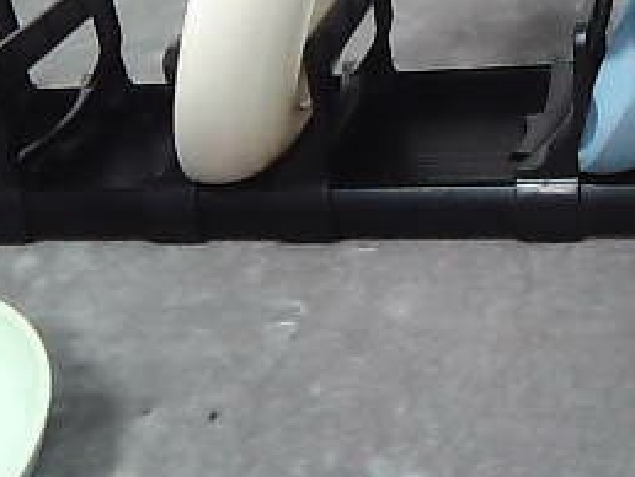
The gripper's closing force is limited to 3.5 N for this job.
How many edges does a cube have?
Twelve edges
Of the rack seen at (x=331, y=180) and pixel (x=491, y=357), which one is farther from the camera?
the rack seen at (x=331, y=180)
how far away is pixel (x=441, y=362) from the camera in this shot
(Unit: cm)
34.7 cm
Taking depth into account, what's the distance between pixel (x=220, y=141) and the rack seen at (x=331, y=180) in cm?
5.1 cm
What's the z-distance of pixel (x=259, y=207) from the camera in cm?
42.8 cm
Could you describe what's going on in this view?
A black rack stands on a mottled grey surface, with a cream rounded item held upright in it and part of a light blue item at the right edge. A pale green rounded item is partly visible at the lower left.
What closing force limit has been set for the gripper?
The closing force limit is 3.5 N.
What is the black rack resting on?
The black rack is resting on a grey, mottled surface.
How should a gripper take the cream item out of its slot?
Grip it gently by its exposed rim and lift it straight up so it clears the black dividers.
